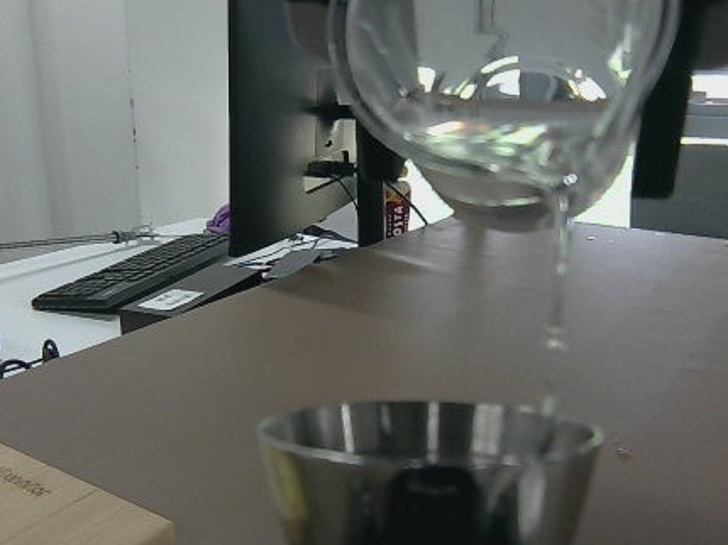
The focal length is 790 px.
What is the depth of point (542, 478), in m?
0.115
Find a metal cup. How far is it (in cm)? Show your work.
Pixel: (427, 513)
Opposite edges: (290, 544), (569, 544)
Size in pixels = 569 - 290 = 279 px
Physical size ≈ 4.4 cm
Distance = focal length × physical size / size in pixels = 790 × 4.4 / 279 = 12.5 cm
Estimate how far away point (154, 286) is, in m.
1.254
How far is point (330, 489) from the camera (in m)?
0.117
